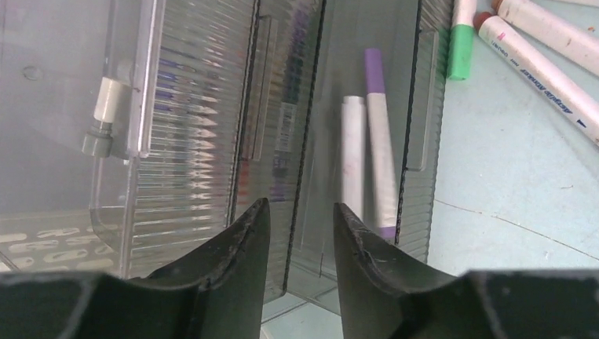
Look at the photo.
d_depth(the point at (548, 55), the point at (202, 151)): 0.9 in
range to the point at (468, 252): 7.8 in
lens-to-point at (246, 49) distance: 6.2 in
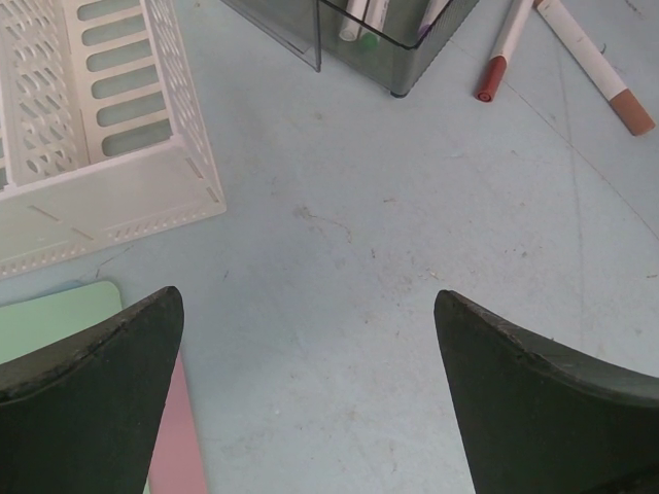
d_depth(the point at (271, 34), the point at (625, 277)): 1.7 in
range to the point at (405, 452): 9.8 in
lens-to-point at (92, 19) distance: 12.6 in
